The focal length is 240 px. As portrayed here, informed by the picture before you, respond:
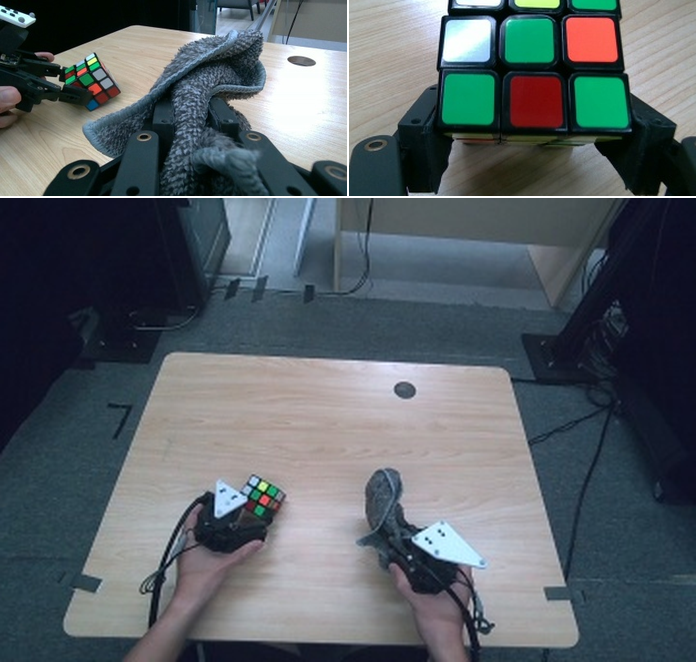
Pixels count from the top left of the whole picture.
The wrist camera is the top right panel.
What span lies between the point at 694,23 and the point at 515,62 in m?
0.172

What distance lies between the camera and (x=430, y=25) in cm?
15.6

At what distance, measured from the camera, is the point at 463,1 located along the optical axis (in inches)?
2.64

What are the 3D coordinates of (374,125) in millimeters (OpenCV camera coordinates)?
(-76, 14, 117)

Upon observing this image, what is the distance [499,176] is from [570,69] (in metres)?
0.067

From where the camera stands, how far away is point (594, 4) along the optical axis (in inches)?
2.78

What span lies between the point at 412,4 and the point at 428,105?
126 mm

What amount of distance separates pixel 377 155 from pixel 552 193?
0.252 ft

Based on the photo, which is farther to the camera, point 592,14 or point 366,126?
point 366,126

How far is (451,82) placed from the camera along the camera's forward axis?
0.061 metres

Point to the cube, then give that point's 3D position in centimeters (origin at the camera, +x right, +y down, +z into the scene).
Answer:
(534, 54), at (0.3, -1.1, 6.4)

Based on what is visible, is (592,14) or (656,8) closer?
(592,14)

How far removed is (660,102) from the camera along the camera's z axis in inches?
5.53

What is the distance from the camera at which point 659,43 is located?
165 millimetres

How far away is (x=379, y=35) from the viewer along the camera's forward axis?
0.488ft

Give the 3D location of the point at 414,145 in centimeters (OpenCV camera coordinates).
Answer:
(-3.0, 1.3, 6.4)

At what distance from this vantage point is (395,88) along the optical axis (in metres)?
0.129

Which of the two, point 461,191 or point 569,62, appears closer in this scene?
point 569,62
